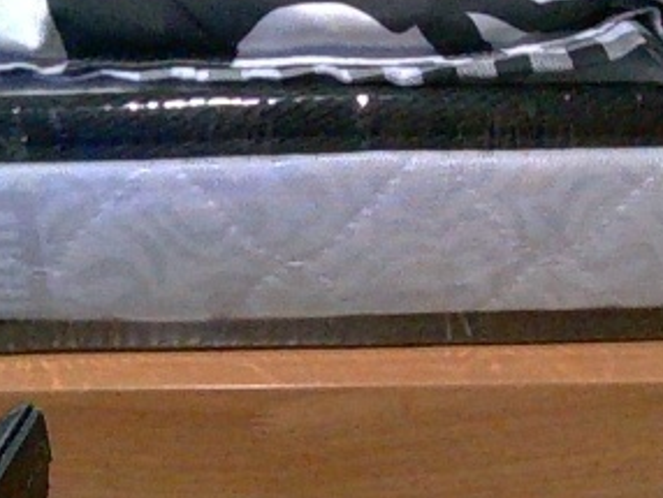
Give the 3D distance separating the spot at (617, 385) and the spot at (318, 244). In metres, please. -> 0.096 metres.
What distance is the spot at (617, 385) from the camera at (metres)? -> 0.267 metres.
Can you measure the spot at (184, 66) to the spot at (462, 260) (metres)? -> 0.099 metres.
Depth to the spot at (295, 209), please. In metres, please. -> 0.264 metres.
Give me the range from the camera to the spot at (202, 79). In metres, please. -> 0.253 metres.
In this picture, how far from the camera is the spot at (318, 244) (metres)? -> 0.271 metres.
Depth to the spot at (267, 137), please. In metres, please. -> 0.257 metres.
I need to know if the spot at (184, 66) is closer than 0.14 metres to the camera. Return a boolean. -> False
